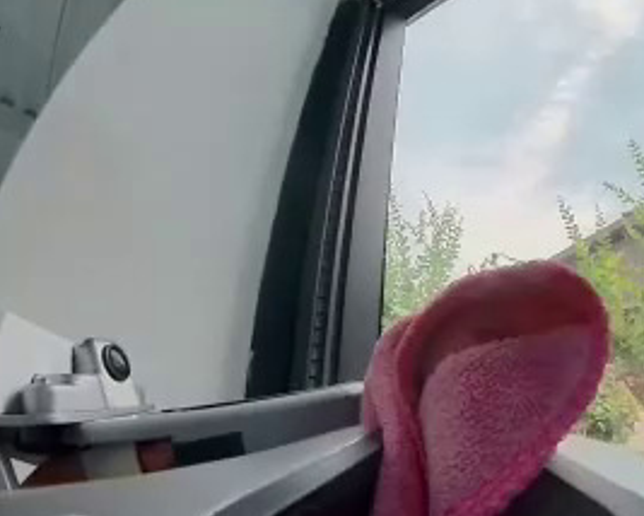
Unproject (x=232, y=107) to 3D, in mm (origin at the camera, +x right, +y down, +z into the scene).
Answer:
(-101, -158, 393)

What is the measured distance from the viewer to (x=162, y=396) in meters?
0.29

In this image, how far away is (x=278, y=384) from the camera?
0.34 meters

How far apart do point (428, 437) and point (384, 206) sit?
0.37 m

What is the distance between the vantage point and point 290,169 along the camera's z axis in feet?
1.37

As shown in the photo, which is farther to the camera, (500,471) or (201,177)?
(201,177)

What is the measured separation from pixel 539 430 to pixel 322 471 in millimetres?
49

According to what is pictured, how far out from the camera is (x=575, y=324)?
2.60 inches

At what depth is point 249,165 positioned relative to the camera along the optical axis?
39.1cm

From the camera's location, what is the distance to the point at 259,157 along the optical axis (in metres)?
0.40

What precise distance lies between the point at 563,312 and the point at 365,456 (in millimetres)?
60

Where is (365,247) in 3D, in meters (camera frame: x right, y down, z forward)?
(0.046, -0.012, 0.398)

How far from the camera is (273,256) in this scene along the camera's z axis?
37.6cm

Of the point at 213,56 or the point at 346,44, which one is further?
the point at 346,44

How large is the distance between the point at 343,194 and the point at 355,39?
274 millimetres

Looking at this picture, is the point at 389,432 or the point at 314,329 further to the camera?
the point at 314,329

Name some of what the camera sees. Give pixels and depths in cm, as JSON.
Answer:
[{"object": "cloth", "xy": [449, 485], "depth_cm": 6.9}]

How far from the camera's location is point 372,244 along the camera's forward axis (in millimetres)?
406
